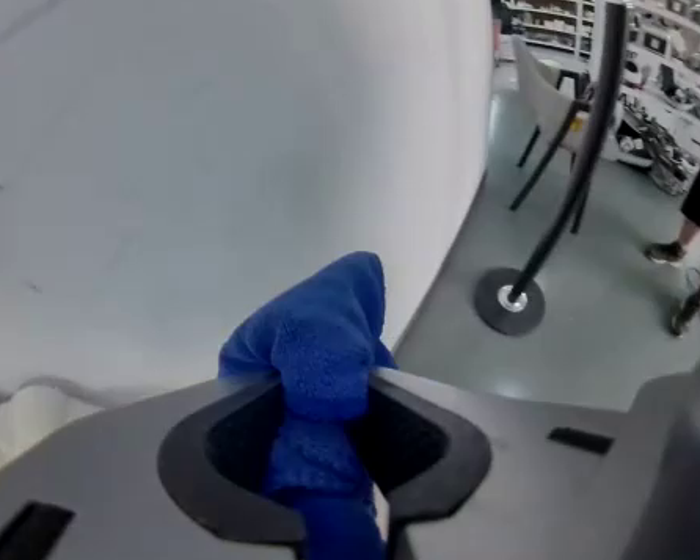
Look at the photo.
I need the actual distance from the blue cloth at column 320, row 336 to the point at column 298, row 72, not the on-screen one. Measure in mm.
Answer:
~181 millimeters
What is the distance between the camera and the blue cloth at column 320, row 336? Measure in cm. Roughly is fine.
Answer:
~10 centimeters
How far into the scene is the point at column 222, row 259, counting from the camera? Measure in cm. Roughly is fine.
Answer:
~15 centimeters
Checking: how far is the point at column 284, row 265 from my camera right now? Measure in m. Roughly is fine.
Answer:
~0.21 meters
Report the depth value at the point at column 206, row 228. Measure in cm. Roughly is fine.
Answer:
~13 centimeters
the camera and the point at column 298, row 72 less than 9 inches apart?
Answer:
yes
